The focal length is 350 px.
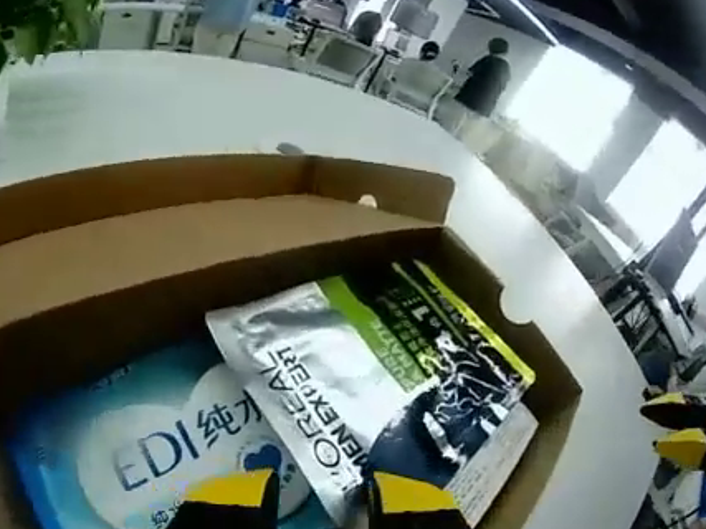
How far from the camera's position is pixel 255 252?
0.476 feet

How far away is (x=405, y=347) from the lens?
171 mm

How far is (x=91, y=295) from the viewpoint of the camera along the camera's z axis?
9.3 centimetres

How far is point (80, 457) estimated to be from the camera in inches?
3.58

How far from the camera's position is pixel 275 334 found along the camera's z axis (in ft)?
0.48

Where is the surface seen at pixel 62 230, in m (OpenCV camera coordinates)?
(-0.195, -0.031, 0.175)

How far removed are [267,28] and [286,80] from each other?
2.12 metres

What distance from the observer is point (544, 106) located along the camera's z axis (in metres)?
3.99

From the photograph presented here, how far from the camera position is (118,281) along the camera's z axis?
104mm

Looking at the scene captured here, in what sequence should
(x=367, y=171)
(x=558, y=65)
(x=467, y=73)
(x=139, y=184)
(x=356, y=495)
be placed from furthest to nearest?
(x=558, y=65) → (x=467, y=73) → (x=367, y=171) → (x=139, y=184) → (x=356, y=495)

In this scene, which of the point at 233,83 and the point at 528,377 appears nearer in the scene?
the point at 528,377

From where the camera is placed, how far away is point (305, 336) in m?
0.15

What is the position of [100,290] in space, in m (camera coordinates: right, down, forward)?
(-0.086, 0.006, 0.097)

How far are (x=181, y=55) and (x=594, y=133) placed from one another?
4676mm

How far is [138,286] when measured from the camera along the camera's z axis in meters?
0.11

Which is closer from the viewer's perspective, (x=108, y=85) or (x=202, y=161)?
(x=202, y=161)

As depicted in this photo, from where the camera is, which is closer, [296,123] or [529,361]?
[529,361]

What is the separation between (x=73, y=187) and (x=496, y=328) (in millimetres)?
310

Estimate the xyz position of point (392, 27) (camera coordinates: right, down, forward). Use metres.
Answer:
(0.436, -2.363, 2.853)

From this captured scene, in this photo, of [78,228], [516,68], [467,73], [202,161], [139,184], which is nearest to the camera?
[78,228]

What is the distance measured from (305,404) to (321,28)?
316.2 centimetres

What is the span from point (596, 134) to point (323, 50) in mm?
3614

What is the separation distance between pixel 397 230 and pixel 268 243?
8.2 cm
